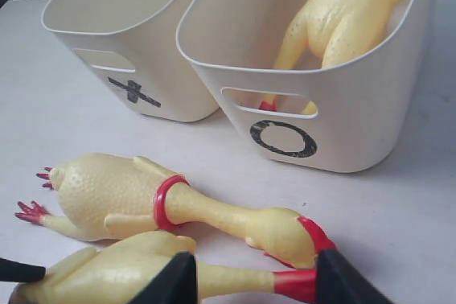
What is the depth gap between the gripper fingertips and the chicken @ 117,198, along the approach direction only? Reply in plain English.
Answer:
Looking down the gripper's axis, the fingertips are behind the chicken @ 117,198 by 0.23 m.
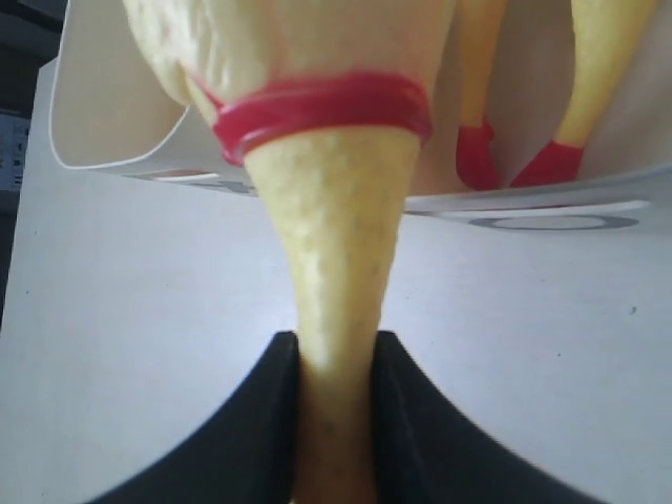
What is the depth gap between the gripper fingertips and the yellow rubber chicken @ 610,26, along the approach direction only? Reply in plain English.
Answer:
Looking down the gripper's axis, the fingertips are behind the yellow rubber chicken @ 610,26 by 0.10 m.
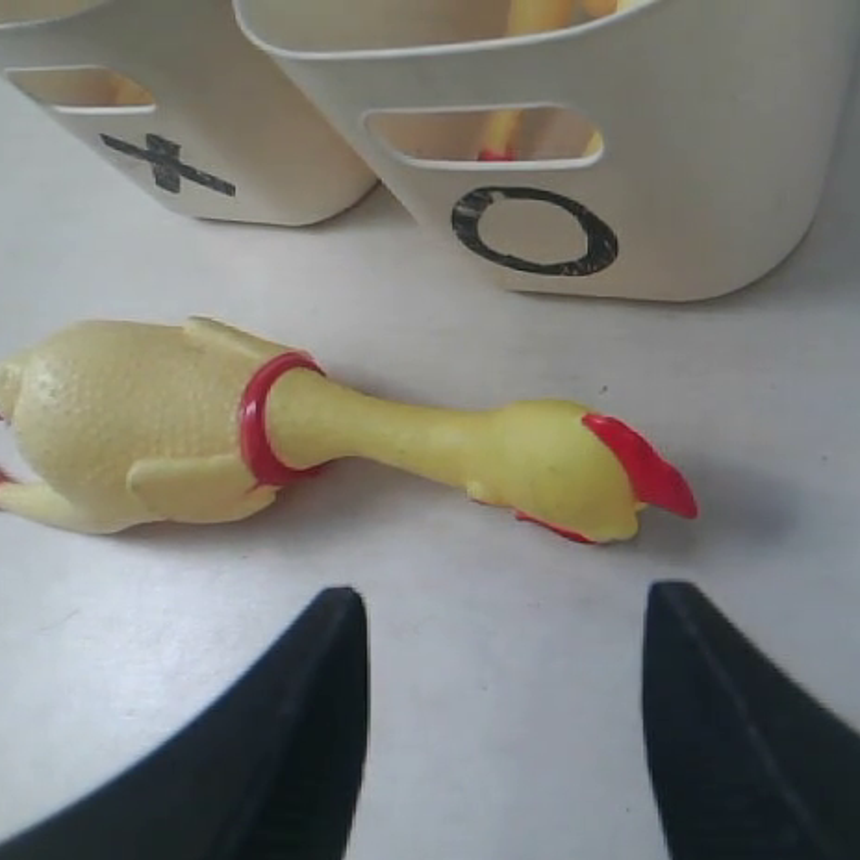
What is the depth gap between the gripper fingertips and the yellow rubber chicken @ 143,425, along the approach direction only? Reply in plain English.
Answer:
Looking down the gripper's axis, the fingertips are behind the yellow rubber chicken @ 143,425 by 0.22 m.
